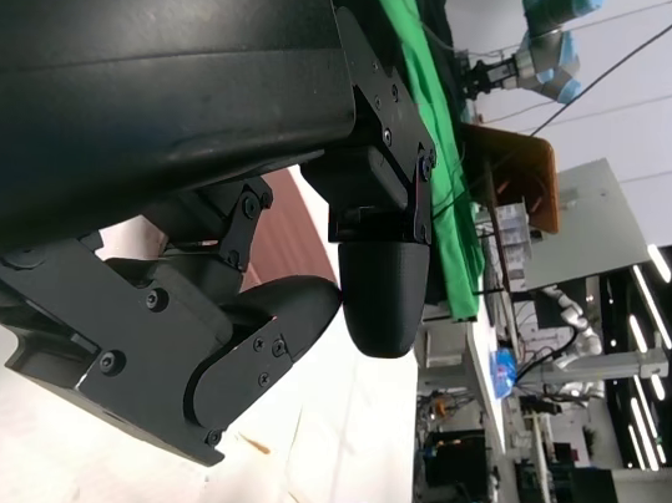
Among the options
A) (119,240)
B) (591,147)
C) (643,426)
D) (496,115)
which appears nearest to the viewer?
(119,240)

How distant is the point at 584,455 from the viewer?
4.302 m

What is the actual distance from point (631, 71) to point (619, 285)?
9.694 feet

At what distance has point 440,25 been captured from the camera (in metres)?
1.270

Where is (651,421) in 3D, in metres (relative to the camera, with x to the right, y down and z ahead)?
(2.788, 1.506, 4.146)

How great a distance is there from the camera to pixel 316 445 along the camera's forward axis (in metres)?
0.480

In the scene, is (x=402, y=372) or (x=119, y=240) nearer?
(x=119, y=240)

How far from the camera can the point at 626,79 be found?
6.903 feet

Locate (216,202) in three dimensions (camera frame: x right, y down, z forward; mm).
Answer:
(-29, -12, 122)

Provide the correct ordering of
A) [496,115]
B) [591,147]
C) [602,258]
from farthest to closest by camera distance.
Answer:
[591,147] → [496,115] → [602,258]

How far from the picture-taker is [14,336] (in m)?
0.228

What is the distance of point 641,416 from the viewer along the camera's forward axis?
164.84 inches

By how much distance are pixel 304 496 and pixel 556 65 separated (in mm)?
1264

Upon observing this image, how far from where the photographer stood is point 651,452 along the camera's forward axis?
4.063 meters

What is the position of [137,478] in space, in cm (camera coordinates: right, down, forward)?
(-11.0, 12.6, 27.6)

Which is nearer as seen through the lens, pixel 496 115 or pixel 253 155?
pixel 253 155

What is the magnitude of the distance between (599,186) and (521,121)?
1.490ft

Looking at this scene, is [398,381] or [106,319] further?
[398,381]

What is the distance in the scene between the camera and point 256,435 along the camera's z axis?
15.36 inches

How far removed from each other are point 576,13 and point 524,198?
0.448 metres

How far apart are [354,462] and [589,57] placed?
7.009ft

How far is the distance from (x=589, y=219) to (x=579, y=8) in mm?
765

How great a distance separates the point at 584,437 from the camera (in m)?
4.371
